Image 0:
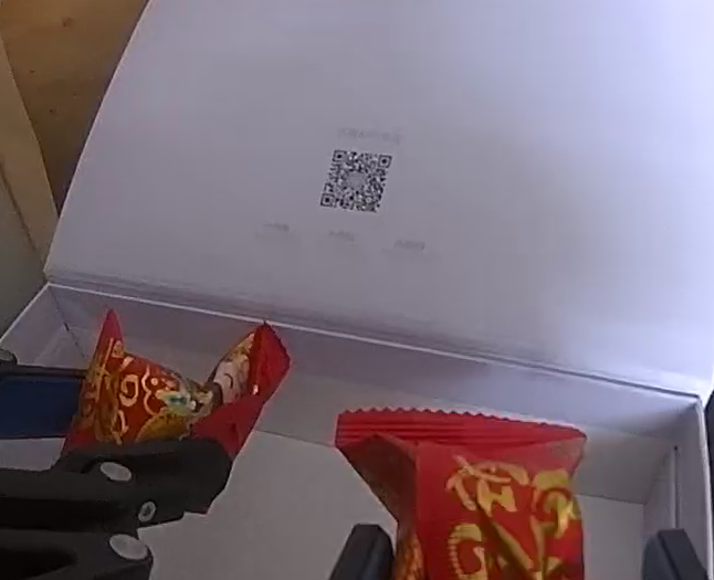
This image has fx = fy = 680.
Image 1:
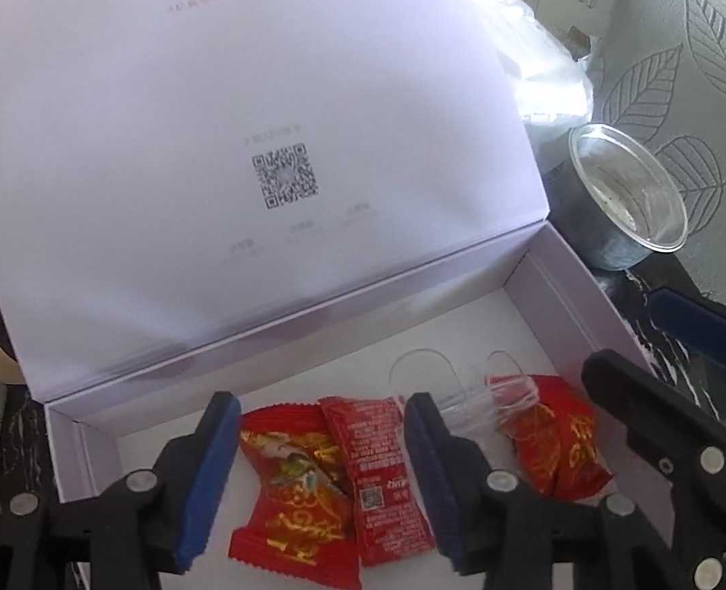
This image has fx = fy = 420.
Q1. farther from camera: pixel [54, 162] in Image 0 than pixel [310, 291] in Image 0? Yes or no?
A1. Yes

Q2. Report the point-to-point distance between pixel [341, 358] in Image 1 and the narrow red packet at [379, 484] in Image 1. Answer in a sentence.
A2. A string stretched from pixel [341, 358] in Image 1 to the narrow red packet at [379, 484] in Image 1 would measure 0.06 m.

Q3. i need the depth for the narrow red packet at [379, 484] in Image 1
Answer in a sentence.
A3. Along the camera's viewing axis, the narrow red packet at [379, 484] in Image 1 is 0.15 m out.

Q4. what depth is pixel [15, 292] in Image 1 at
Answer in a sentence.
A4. From the lens, pixel [15, 292] in Image 1 is about 0.10 m away.

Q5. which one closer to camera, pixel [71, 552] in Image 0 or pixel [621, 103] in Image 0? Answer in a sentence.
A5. Between pixel [71, 552] in Image 0 and pixel [621, 103] in Image 0, the one closer to the camera is pixel [71, 552] in Image 0.

